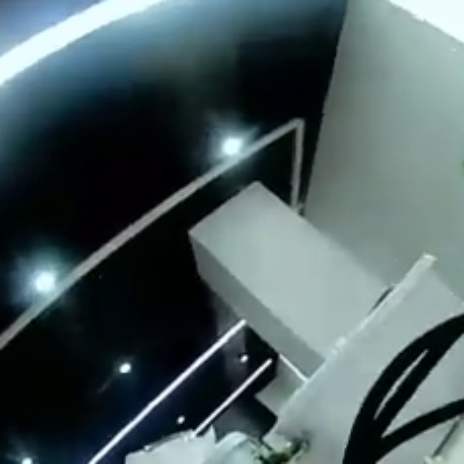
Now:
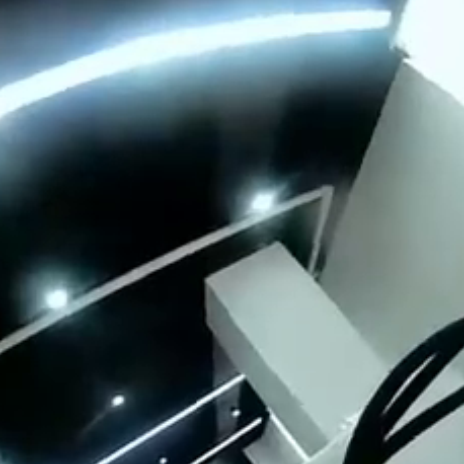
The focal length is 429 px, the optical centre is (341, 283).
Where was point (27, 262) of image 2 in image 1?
[7, 255]
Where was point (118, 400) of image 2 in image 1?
[125, 367]
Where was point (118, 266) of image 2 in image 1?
[98, 238]
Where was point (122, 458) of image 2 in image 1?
[140, 425]
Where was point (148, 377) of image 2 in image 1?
[151, 339]
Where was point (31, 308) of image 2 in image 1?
[21, 298]
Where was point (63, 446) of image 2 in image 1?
[82, 426]
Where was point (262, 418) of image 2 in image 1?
[272, 359]
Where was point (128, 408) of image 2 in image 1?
[137, 373]
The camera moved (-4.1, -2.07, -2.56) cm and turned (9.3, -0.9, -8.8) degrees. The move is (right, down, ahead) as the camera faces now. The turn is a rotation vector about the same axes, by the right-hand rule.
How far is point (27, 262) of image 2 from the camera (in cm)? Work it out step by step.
Match in image 1: (7, 255)
Lens distortion: too large to triangulate
Depth ~ 217.9 cm
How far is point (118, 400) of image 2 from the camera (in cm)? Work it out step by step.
Match in image 1: (125, 367)
Lens distortion: too large to triangulate
Depth ~ 386.6 cm
